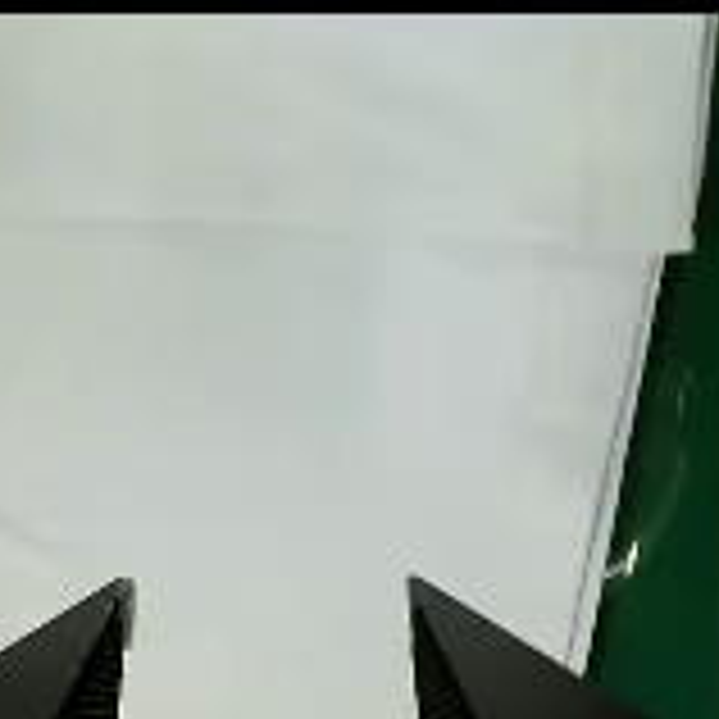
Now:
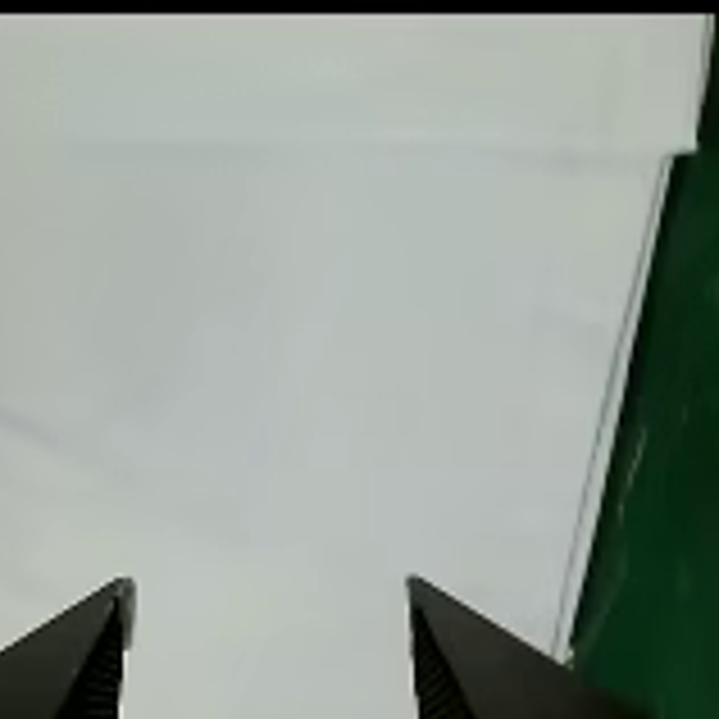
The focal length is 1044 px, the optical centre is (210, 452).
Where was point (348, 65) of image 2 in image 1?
[302, 133]
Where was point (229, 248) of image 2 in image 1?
[181, 330]
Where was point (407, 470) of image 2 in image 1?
[385, 571]
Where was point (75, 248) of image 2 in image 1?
[14, 324]
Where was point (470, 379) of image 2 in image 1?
[452, 481]
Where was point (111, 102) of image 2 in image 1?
[40, 167]
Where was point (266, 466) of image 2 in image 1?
[233, 559]
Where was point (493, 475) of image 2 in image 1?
[479, 581]
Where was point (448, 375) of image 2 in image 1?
[427, 475]
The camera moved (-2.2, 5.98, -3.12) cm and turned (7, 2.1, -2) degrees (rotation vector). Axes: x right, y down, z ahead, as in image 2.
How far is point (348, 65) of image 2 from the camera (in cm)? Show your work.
In image 1: (302, 133)
Lens distortion: small
Corrected for the turn = (302, 133) rotated by (-7, -2.1, 2) degrees = (270, 271)
Disparity in y = 271 - 65 = 206 px
Pixels from centre = 271 - 452 = -181 px
Depth = (focal length * move down - pixels from centre * move ahead) / disparity = (1044 * 5.98 - (-181) * (-3.12)) / 206 = (6243.12 - 564.72) / 206 = 5678.4 / 206 = 27.6 cm
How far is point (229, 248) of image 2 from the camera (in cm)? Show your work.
In image 1: (181, 330)
Lens distortion: small
Corrected for the turn = (181, 330) rotated by (-7, -2.1, 2) degrees = (145, 456)
Disparity in y = 456 - 248 = 208 px
Pixels from centre = 456 - 452 = 4 px
Depth = (focal length * move down - pixels from centre * move ahead) / disparity = (1044 * 5.98 - 4 * (-3.12)) / 208 = (6243.12 - (-12.48)) / 208 = 6255.6 / 208 = 30.1 cm
